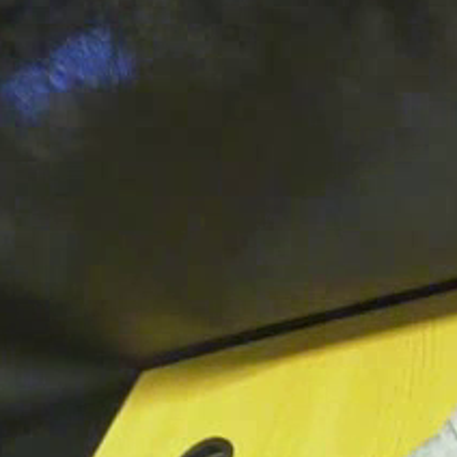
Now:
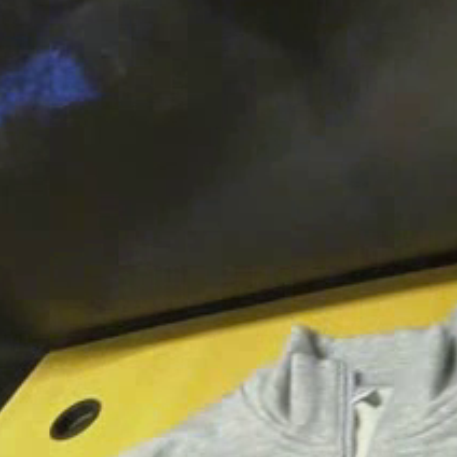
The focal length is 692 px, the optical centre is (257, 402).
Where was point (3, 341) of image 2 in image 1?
[87, 364]
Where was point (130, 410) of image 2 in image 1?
[276, 454]
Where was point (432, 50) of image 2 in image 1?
out of view
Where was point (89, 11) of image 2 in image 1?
out of view
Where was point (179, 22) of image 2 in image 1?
out of view
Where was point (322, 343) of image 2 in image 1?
out of view
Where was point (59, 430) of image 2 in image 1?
out of view
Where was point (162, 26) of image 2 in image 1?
out of view
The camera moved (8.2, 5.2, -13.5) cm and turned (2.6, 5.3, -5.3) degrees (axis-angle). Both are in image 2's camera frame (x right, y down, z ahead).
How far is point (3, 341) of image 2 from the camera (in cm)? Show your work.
Match in image 1: (87, 364)
Lens distortion: too large to triangulate
Depth ≈ 70.8 cm
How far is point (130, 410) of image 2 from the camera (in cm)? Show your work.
Match in image 1: (276, 454)
Lens distortion: too large to triangulate
Depth ≈ 59.7 cm
